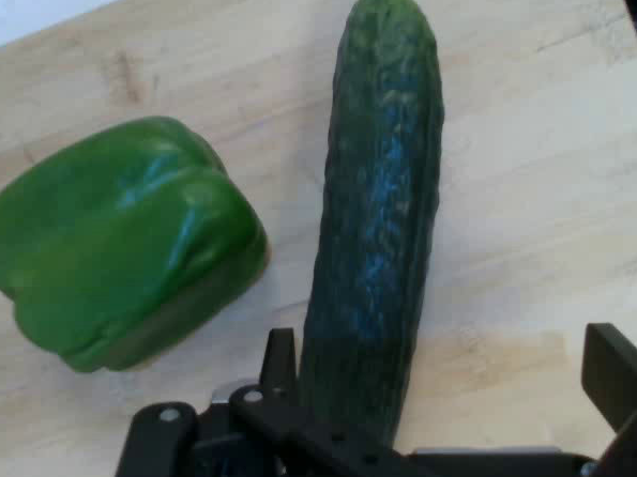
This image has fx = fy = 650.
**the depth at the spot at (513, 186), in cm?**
The depth is 22.8 centimeters.

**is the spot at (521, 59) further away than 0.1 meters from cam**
yes

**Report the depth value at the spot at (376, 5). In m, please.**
The depth is 0.198 meters.

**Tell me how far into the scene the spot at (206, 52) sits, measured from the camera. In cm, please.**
About 25.2 centimeters.

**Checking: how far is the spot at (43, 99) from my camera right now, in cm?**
26.2 centimeters or so.

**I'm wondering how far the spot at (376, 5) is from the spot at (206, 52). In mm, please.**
Around 82 millimeters, point to point.

